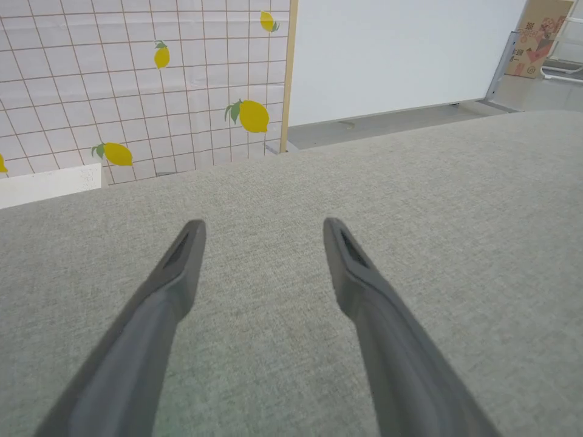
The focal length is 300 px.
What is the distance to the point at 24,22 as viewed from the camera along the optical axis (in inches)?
16.37

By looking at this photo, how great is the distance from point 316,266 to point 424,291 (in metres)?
0.05

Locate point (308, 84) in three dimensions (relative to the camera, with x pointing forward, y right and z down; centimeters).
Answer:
(96.9, 5.6, -44.3)

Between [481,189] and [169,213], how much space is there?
216 millimetres

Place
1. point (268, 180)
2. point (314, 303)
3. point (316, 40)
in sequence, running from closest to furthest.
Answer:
1. point (314, 303)
2. point (268, 180)
3. point (316, 40)

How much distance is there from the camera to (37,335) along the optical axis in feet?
0.34

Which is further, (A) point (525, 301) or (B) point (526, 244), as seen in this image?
(B) point (526, 244)

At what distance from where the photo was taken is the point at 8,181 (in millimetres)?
529

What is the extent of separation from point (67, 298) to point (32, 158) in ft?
2.06

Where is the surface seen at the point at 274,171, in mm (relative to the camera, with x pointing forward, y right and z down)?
(230, -14, -37)

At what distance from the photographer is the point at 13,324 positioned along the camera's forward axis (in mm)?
106

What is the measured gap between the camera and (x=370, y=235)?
172 mm

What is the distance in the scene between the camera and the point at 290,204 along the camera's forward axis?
19.2cm

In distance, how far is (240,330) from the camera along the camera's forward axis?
0.383 feet

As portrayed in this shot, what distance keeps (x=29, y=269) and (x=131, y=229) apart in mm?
53

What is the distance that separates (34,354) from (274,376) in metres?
0.09

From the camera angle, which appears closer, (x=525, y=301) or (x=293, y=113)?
(x=525, y=301)

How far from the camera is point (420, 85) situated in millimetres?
1234

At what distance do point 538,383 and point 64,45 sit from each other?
2.333 ft

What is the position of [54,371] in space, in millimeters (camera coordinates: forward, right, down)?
(94, -84, 55)

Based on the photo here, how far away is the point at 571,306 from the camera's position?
14.4cm

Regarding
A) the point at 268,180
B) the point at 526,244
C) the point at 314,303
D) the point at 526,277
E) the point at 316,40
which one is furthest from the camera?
the point at 316,40

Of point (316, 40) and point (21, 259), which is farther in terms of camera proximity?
point (316, 40)
